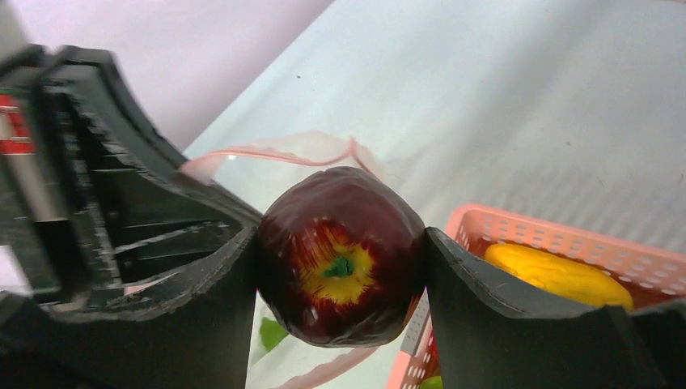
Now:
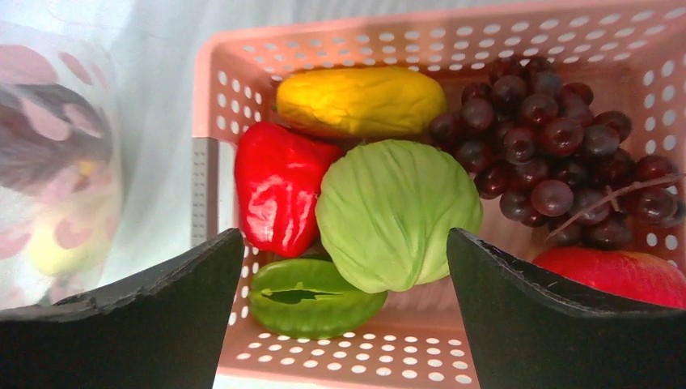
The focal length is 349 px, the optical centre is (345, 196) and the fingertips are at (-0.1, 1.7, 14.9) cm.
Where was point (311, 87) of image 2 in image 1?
[521, 258]
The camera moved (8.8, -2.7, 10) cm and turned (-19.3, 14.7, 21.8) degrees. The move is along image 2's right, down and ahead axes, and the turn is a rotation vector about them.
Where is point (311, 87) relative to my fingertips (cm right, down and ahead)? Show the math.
Match in image 1: (521, 258)
Lens distortion: small
Without the rotation = (521, 258) rotated by (19.3, -14.7, -21.8) degrees = (412, 92)
Disparity in x = 412 − 311 = 101 px
Pixels from centre = 412 − 345 = 67 px
Depth = (focal length × move right − pixels from centre × move ahead) ÷ disparity = (349 × 8.8 − 67 × 10) ÷ 101 = (3071.2 − 670) ÷ 101 = 2401.2 ÷ 101 = 23.8 cm
Right of the camera = (x − centre x) × depth ÷ focal length = (311 − 345) × 23.8 ÷ 349 = -2.3 cm
Down from the camera = (y − centre y) × depth ÷ focal length = (87 − 196) × 23.8 ÷ 349 = -7.4 cm
From the fingertips = (right, down, depth) − fingertips = (-2.3, -7.4, 23.8) − (-0.1, 1.7, 14.9) = (-2.2, -9.1, 8.9) cm
Between the fingers? no
